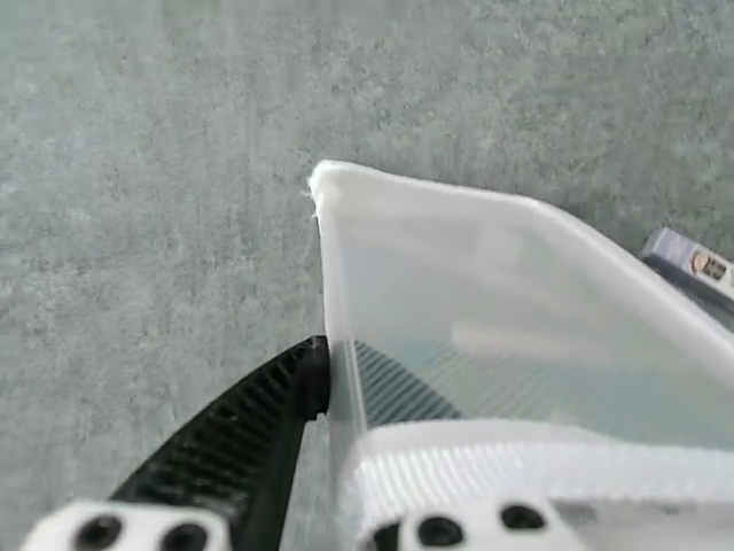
**Question:** Any idea how far the pouch near x=482, y=277 is from the point at x=297, y=127? [inches]
**Answer:** 5.6 inches

**Question:** What's the depth to the point at x=311, y=452? [inches]
**Answer:** 10.7 inches

**Question:** How far does the camera sit from the pouch near x=482, y=277? [inches]
**Answer:** 9.2 inches

**Question:** the camera and the point at x=87, y=140 more than 29 inches apart? Yes or no?
**Answer:** No

**Question:** I want to know how far the point at x=391, y=83 is from the camera. [inches]
**Answer:** 12.0 inches

**Question:** Does the camera see the point at x=135, y=395 at a greater distance than the point at x=476, y=463? Yes or no?
**Answer:** Yes

**Question:** Check whether the distance from the camera to the point at x=211, y=147 is below 30 inches. Yes or no?
**Answer:** Yes

**Question:** Not the pixel distance, the real one: how far is the point at x=391, y=83 from the point at x=211, y=147? [inches]
**Answer:** 4.4 inches

